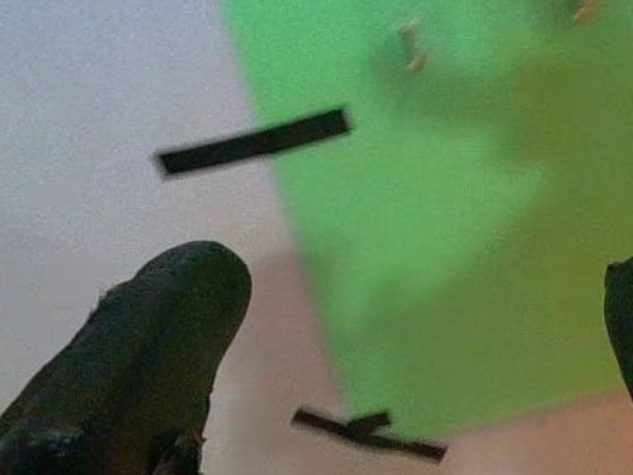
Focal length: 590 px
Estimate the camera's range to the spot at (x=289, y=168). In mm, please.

343 mm

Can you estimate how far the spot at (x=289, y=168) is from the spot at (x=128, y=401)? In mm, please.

282 mm

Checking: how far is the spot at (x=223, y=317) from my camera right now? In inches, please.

3.7 in

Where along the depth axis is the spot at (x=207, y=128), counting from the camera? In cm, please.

33.2 cm

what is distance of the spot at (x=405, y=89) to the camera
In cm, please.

32.1 cm

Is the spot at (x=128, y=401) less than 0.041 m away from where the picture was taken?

No

